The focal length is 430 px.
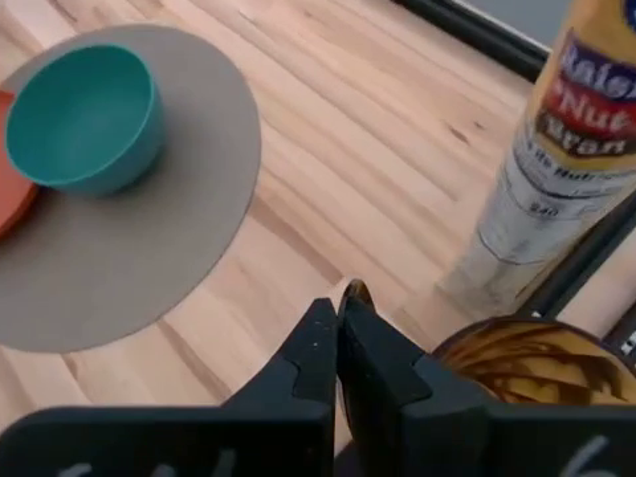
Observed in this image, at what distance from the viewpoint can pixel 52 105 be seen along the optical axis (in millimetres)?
418

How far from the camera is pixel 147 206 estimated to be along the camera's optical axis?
417 mm

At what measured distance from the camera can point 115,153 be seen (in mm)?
423

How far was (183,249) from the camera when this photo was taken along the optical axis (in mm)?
396

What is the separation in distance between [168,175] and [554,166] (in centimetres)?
37.9

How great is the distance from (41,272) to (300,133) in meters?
0.287

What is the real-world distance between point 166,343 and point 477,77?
1.252 feet

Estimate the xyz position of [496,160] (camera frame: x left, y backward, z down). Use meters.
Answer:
(-0.158, -0.390, -0.069)

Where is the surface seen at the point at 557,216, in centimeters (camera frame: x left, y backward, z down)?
(-7.4, -13.6, -0.7)

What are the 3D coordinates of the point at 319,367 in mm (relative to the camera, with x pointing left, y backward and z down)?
(0, -69, 21)

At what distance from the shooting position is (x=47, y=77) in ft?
1.334

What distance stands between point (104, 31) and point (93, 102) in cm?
13.6

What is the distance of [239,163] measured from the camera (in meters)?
0.420

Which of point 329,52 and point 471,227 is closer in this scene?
point 471,227

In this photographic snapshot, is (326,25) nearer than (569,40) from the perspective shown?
No

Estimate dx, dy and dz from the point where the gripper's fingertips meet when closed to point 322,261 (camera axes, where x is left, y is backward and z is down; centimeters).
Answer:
(0.2, -26.8, 0.1)

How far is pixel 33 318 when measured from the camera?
39.3cm

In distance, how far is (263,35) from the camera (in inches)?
18.66

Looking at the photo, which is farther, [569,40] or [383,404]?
[569,40]

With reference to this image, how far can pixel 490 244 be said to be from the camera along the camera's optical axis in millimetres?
188

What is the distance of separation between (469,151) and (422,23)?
6.25 inches

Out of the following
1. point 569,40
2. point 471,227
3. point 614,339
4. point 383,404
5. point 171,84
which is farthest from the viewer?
point 171,84

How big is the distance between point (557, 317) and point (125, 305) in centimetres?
36.1

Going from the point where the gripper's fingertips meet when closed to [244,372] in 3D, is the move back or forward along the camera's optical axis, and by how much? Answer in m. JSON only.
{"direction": "forward", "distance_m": 0.244}

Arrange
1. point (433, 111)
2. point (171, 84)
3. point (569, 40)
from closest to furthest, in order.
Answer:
1. point (569, 40)
2. point (433, 111)
3. point (171, 84)

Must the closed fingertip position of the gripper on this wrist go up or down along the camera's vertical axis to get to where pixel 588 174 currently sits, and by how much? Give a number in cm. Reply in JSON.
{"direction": "up", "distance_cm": 3.6}

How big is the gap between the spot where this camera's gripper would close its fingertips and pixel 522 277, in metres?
0.138
